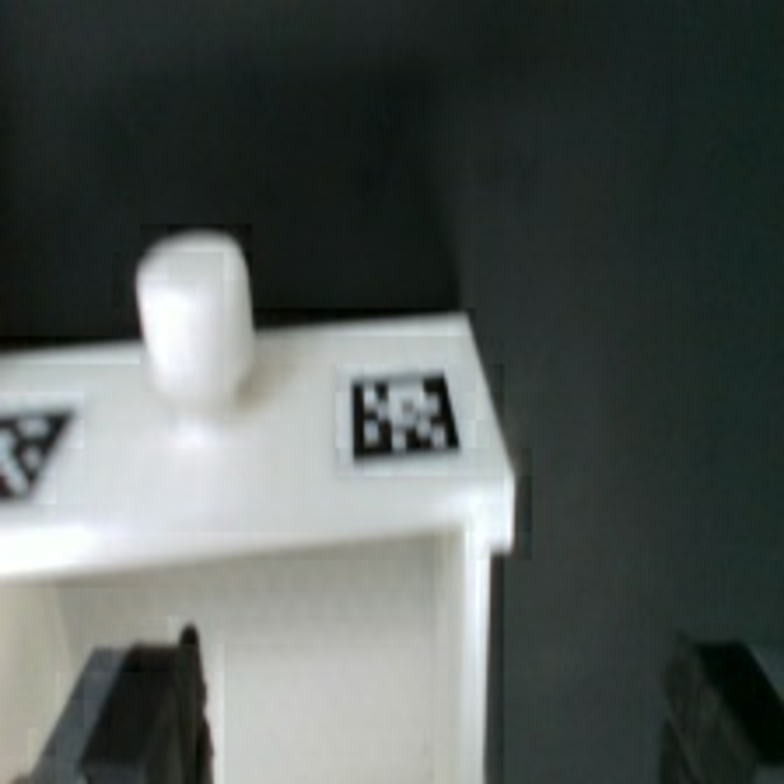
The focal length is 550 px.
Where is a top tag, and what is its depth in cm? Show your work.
Position in the image: (411, 414)
Edge pixels: (355, 419), (449, 411)
Apparent span = √((449 - 355)² + (419 - 411)²) = 94 px
True span ≈ 1.8 cm
Distance = focal length · true span / apparent span = 550 · 1.8 / 94 = 10.5 cm
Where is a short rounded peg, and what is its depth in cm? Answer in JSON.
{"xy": [194, 316], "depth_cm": 9.2}
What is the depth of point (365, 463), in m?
0.10
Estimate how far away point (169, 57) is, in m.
0.11
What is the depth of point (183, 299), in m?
0.09
